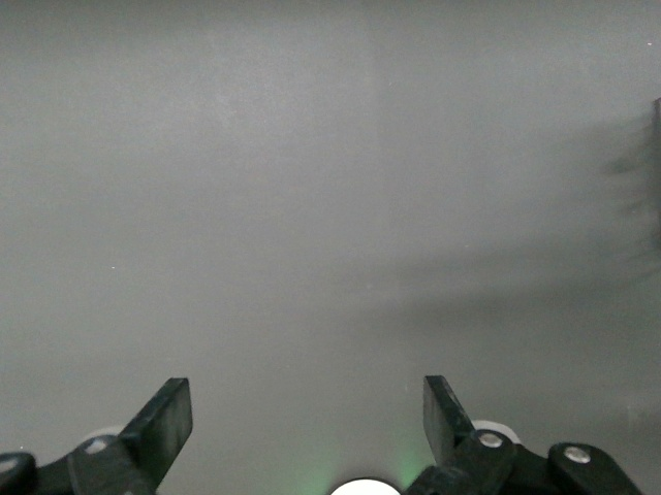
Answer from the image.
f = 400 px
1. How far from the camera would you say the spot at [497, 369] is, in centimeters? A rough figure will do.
It's about 64 cm away.
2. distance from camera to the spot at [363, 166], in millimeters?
Its depth is about 572 mm.
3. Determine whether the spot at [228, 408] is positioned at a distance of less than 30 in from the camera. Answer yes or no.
Yes.
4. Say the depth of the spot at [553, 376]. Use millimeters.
It's 637 mm away.
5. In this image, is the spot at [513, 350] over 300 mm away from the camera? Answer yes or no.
Yes.
